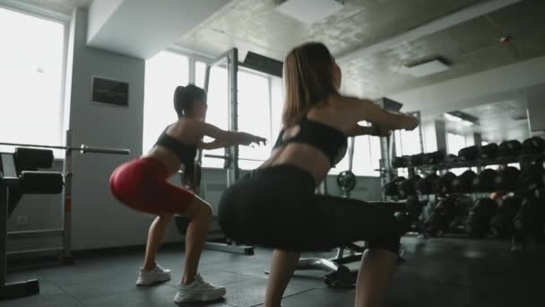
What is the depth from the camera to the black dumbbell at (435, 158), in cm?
436.3
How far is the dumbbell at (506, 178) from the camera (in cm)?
353.0
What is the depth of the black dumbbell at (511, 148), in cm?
369.7
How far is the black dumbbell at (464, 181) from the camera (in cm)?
392.6
